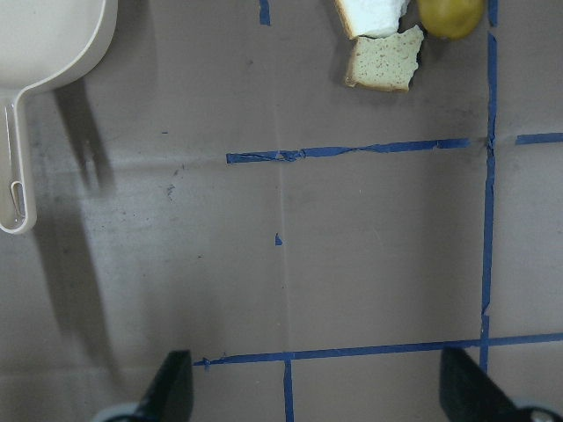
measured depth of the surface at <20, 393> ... 50 centimeters
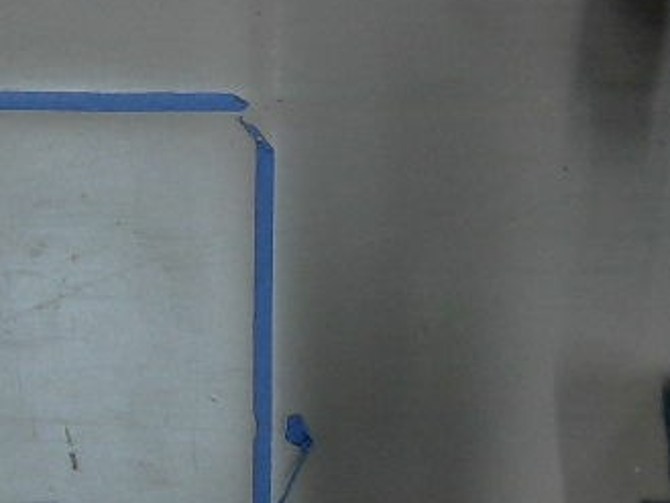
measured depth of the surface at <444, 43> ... 50 centimeters
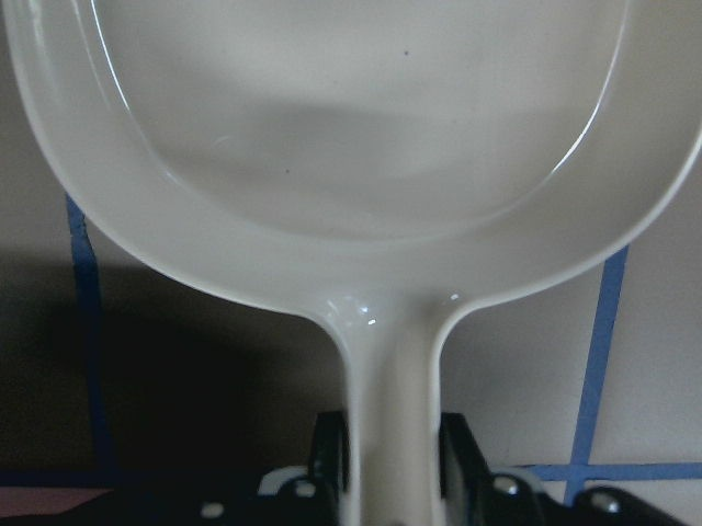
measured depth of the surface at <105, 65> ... 18 centimeters
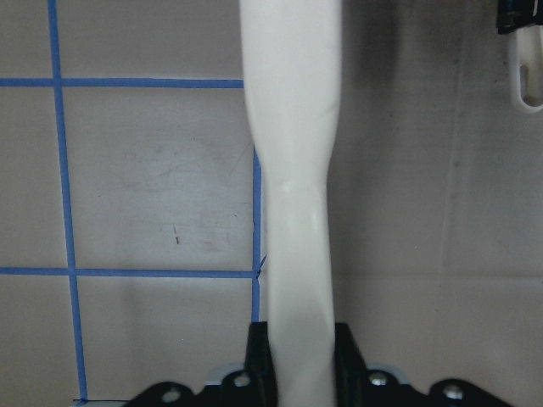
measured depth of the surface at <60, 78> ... 47 centimeters
